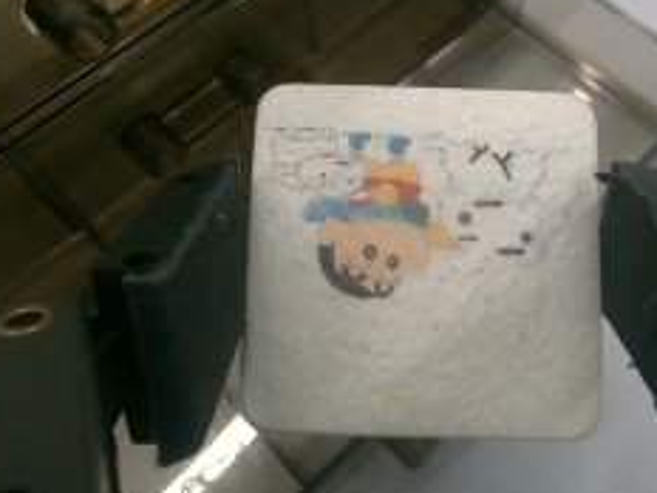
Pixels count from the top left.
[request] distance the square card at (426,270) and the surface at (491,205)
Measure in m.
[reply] 0.016 m
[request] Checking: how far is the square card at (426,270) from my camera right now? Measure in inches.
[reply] 4.1 in
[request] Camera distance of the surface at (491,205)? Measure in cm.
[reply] 10.6 cm
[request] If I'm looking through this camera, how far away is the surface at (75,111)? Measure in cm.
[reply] 11.7 cm
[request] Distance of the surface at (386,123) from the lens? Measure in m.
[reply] 0.111 m
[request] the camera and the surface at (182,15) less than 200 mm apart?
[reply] Yes
